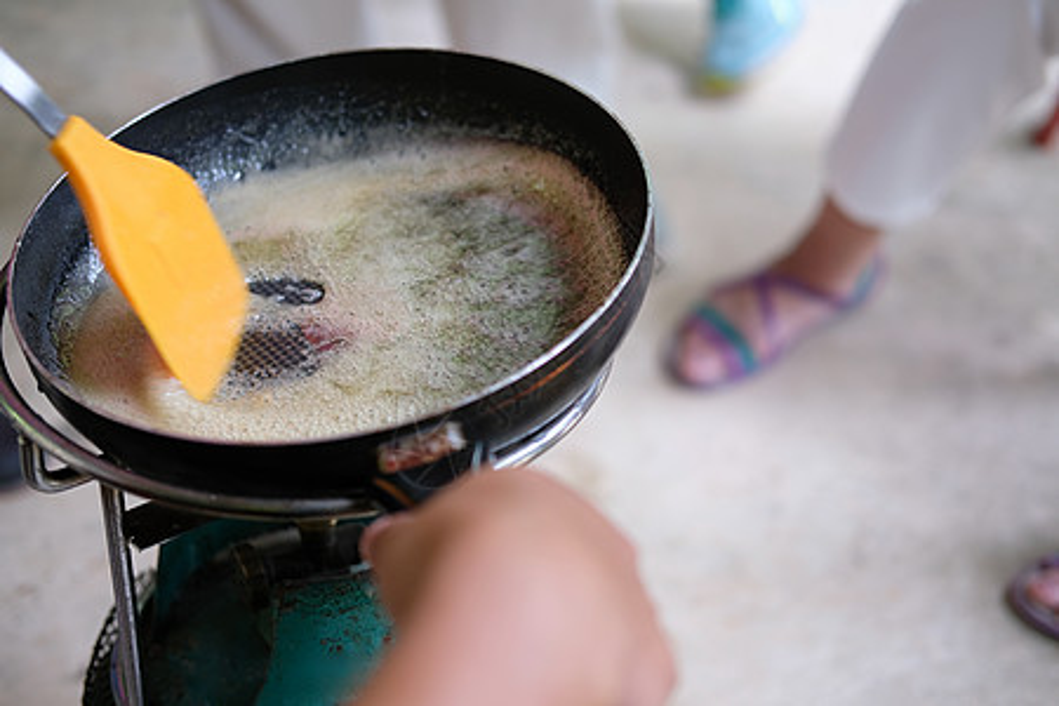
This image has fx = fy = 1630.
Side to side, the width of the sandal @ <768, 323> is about 8 centimeters.
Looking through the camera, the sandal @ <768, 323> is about 155 centimeters away.
